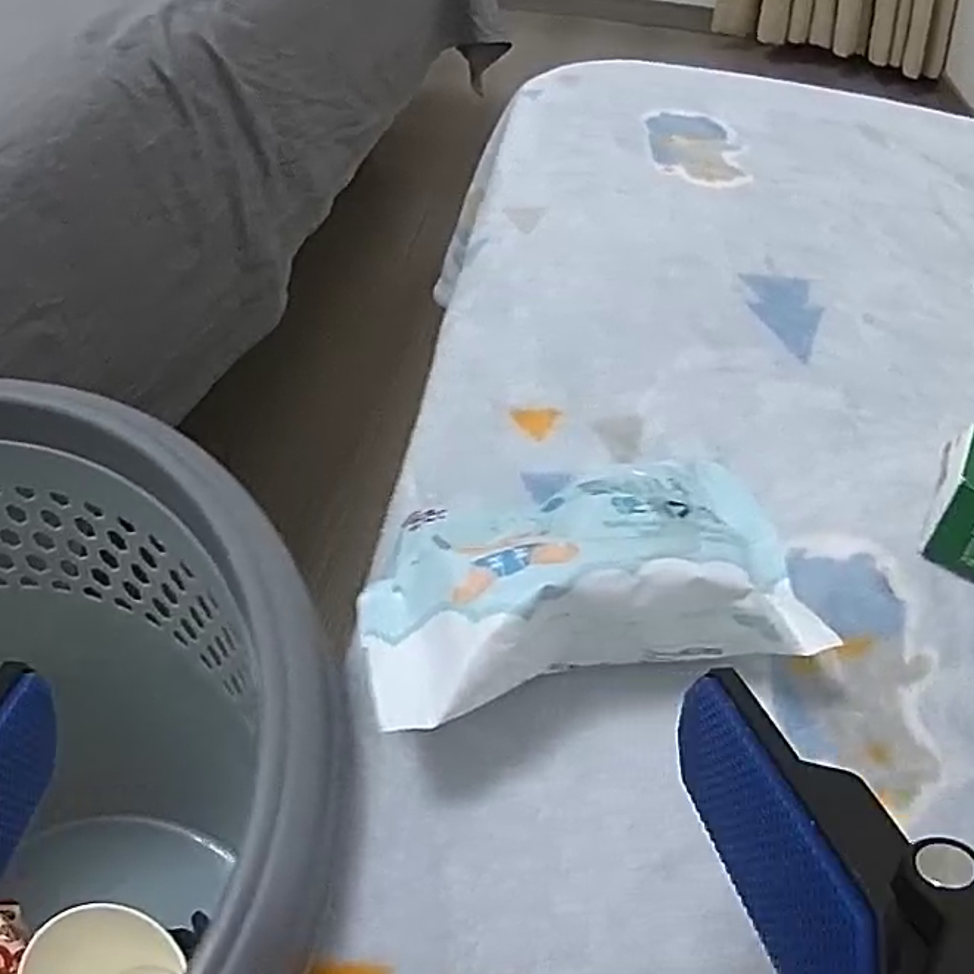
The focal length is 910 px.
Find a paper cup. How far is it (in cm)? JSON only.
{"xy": [102, 967], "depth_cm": 31.3}
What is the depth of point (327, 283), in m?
1.18
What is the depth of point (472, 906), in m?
0.17
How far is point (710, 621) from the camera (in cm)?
19.2
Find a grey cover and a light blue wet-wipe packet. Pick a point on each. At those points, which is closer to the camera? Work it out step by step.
Grey cover: at (37, 136), depth ≈ 48.6 cm
Light blue wet-wipe packet: at (643, 562), depth ≈ 18.7 cm
Compare the depths: 18.7 < 48.6
Closer to the camera: light blue wet-wipe packet
